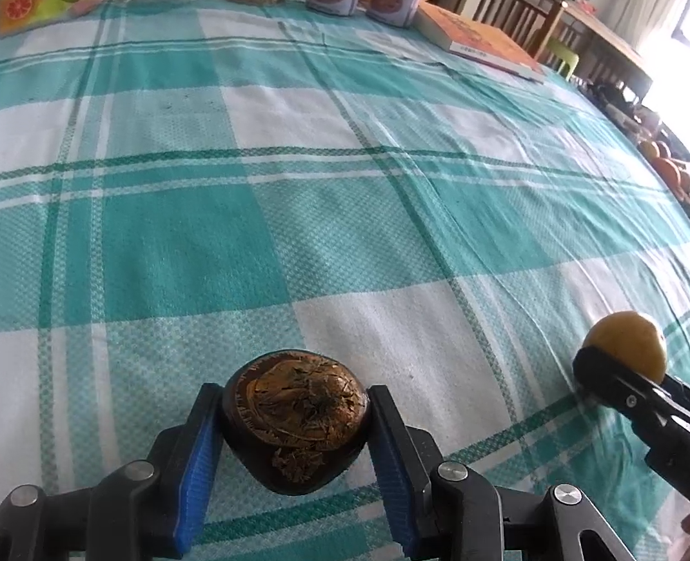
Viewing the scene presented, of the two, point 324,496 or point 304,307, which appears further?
point 304,307

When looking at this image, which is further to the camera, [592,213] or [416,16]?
[416,16]

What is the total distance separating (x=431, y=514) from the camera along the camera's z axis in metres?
0.069

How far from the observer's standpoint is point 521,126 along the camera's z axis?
0.359 m

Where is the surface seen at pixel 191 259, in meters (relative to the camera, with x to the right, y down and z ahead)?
(-0.062, -0.009, 0.153)

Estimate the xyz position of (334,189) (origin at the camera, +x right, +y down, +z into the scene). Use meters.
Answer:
(-0.005, -0.047, 0.203)

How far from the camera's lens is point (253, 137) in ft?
0.696

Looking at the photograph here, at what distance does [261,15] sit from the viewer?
35.0 cm

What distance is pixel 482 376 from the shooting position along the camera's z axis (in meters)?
0.164

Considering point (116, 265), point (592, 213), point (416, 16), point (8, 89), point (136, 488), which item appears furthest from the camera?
point (416, 16)

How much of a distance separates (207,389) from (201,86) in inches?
8.40

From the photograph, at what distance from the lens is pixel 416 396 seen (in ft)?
0.486

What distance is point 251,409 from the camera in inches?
3.78

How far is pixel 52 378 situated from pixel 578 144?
52.2 centimetres

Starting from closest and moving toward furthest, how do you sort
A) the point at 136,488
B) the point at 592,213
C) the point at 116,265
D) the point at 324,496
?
the point at 136,488, the point at 324,496, the point at 116,265, the point at 592,213

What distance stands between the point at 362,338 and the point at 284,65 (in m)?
0.237

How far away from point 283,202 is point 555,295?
0.543 feet

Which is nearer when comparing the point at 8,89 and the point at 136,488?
the point at 136,488

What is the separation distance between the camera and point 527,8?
5.157 ft

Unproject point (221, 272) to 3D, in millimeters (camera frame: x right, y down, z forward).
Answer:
(-49, -3, 154)

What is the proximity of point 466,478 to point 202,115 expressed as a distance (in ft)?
0.744

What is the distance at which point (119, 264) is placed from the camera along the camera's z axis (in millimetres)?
141

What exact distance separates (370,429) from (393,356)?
0.054 meters
